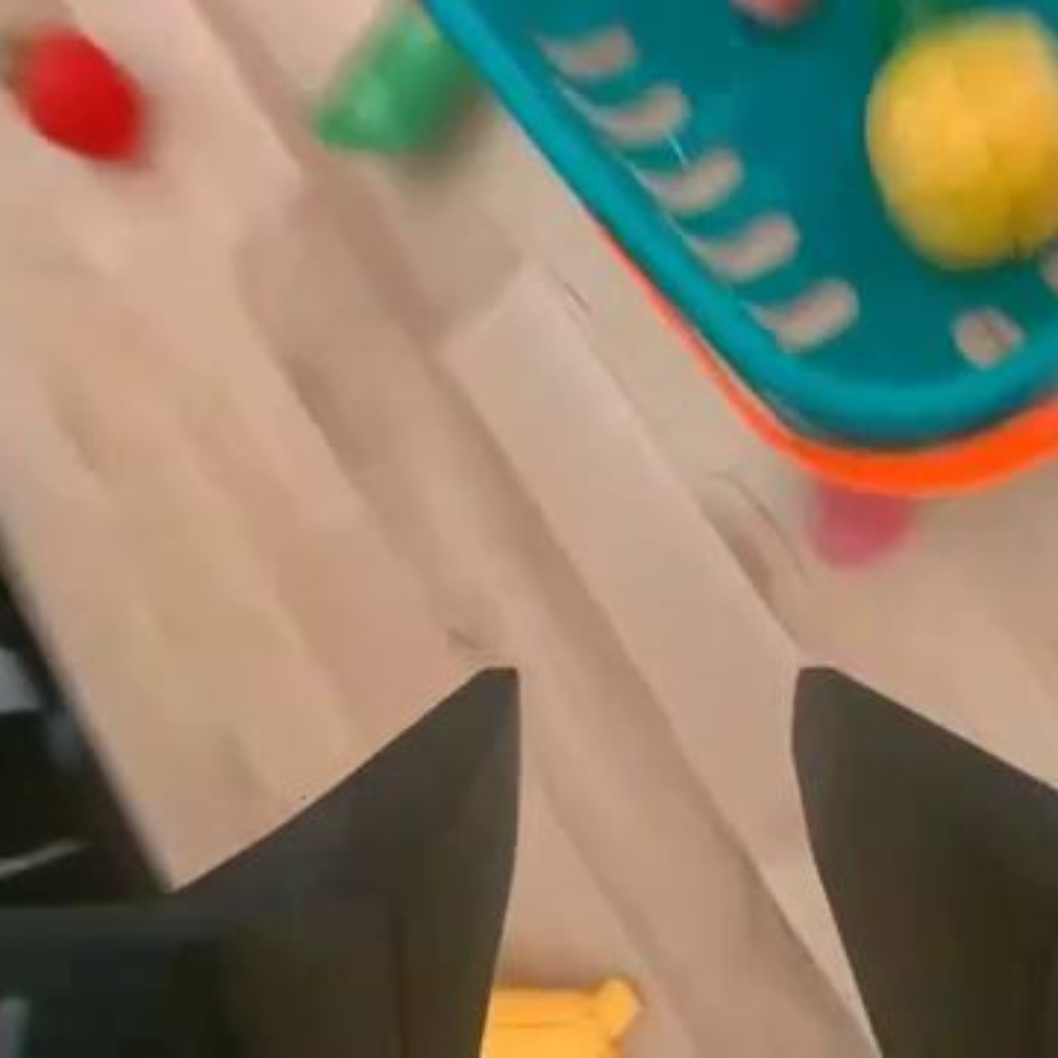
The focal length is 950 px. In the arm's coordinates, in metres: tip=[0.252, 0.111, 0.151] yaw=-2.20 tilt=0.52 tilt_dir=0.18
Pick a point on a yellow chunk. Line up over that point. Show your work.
Yellow chunk: pixel (983, 113)
Spot straight below the gripper: (850, 596)
Error right in the picture ≈ 0.034 m
Error up in the picture ≈ 0.120 m
Picture right, in the arm's axes = (cos(yaw), sin(yaw)) = (cos(-2.20), sin(-2.20)) = (-0.589, -0.808)
Picture up, in the arm's axes = (-sin(yaw), cos(yaw)) = (0.808, -0.589)
Move = error right × picture right + error up × picture up = 0.034 × (-0.589, -0.808) + 0.120 × (0.808, -0.589) = (0.077, -0.098) m
New position = tip + move = (0.252, 0.111) + (0.077, -0.098) = (0.329, 0.013) m
Length of the move = √(0.077² + (-0.098)²) = 0.125 m
Lined up before the move (within 0.02 m)? 0.125 ≥ 0.02, so no
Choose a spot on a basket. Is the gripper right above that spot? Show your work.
Basket: pixel (689, 113)
Spot straight below the gripper: (850, 596)
Error right in the picture ≈ -0.045 m
Error up in the picture ≈ 0.139 m
Picture right, in the arm's axes = (cos(yaw), sin(yaw)) = (cos(-2.20), sin(-2.20)) = (-0.589, -0.808)
Picture up, in the arm's axes = (-sin(yaw), cos(yaw)) = (0.808, -0.589)
Move = error right × picture right + error up × picture up = -0.045 × (-0.589, -0.808) + 0.139 × (0.808, -0.589) = (0.139, -0.046) m
New position = tip + move = (0.252, 0.111) + (0.139, -0.046) = (0.391, 0.065) m
Length of the move = √(0.139² + (-0.046)²) = 0.146 m
Lined up (within 0.02 m)? 0.146 ≥ 0.02, so no
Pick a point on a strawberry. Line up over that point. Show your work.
Strawberry: pixel (74, 89)
Spot straight below the gripper: (850, 596)
Error right in the picture ≈ -0.260 m
Error up in the picture ≈ 0.171 m
Picture right, in the arm's axes = (cos(yaw), sin(yaw)) = (cos(-2.20), sin(-2.20)) = (-0.589, -0.808)
Picture up, in the arm's axes = (-sin(yaw), cos(yaw)) = (0.808, -0.589)
Move = error right × picture right + error up × picture up = -0.260 × (-0.589, -0.808) + 0.171 × (0.808, -0.589) = (0.291, 0.109) m
New position = tip + move = (0.252, 0.111) + (0.291, 0.109) = (0.543, 0.220) m
Length of the move = √(0.291² + 0.109²) = 0.311 m
Lined up before the move (within 0.02 m)? 0.311 ≥ 0.02, so no
